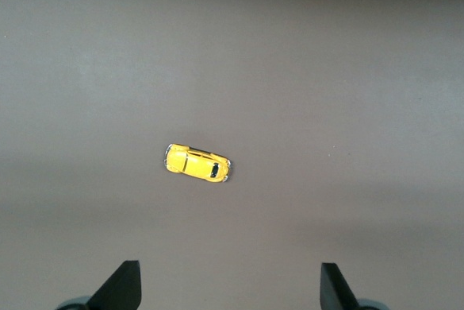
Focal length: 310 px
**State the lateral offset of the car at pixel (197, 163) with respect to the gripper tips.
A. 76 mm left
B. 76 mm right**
A

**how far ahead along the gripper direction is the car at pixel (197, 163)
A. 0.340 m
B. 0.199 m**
A

